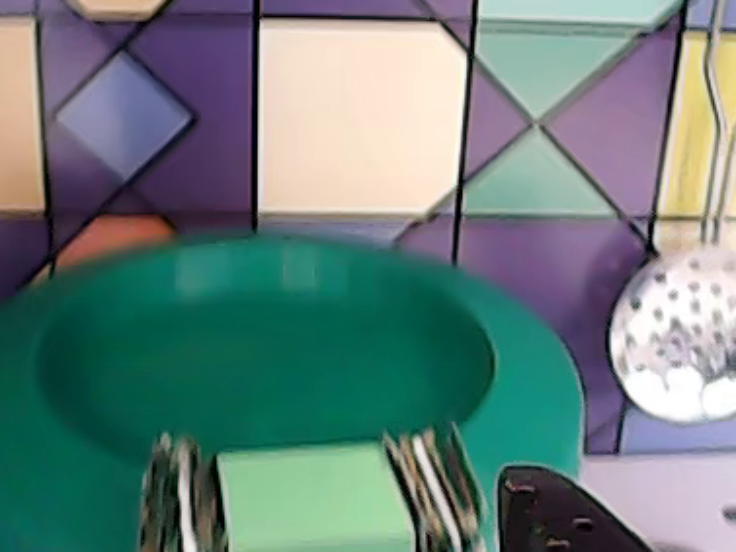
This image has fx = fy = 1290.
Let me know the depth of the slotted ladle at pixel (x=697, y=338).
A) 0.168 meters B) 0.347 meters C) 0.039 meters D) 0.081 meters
B

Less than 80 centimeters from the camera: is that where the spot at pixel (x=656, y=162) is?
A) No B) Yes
B

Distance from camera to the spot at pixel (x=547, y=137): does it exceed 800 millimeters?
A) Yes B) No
B

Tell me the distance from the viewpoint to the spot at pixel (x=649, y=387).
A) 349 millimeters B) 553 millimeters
A

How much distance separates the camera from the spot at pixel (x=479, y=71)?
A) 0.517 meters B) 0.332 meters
B

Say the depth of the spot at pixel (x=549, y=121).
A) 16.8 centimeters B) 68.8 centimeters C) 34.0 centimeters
C

